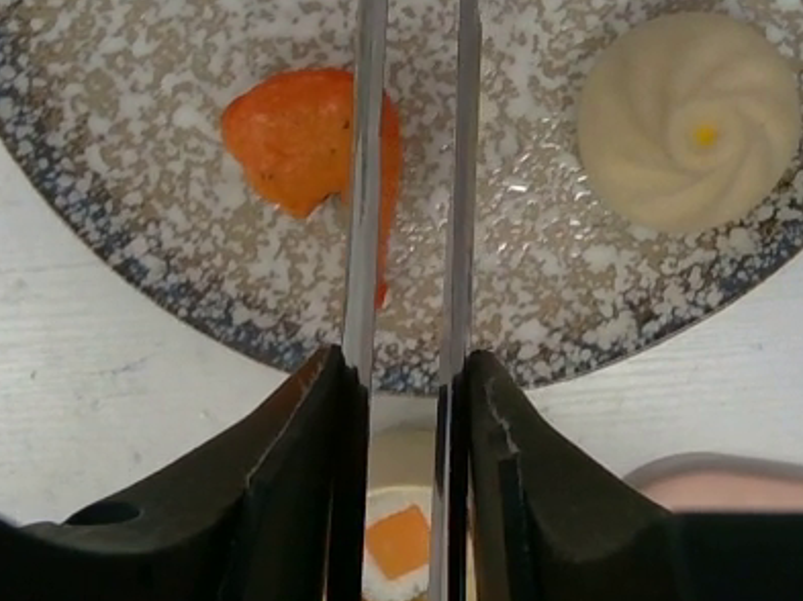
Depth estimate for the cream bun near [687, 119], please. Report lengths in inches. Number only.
7.9
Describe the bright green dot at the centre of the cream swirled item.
The dot at the centre of the cream swirled item is yellow, not green.
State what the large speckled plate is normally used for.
Serving food
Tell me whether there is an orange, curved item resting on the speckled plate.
Yes, an orange, curved item is resting on the speckled plate.
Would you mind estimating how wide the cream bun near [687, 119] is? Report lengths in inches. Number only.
2.4
